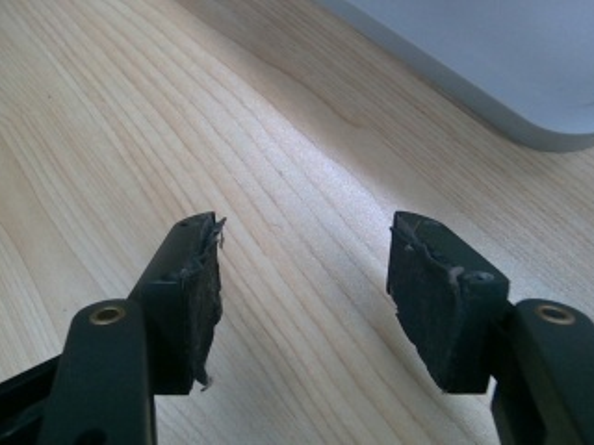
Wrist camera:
how far apart the spot at (43, 82) and the spot at (253, 136)
(in cm)
=> 11.9
Is the separation between the spot at (253, 136) and the camera under 35cm? (Y/N)
=> Y
The spot at (52, 243) to the spot at (444, 34), how far (cm)?
=> 17.5
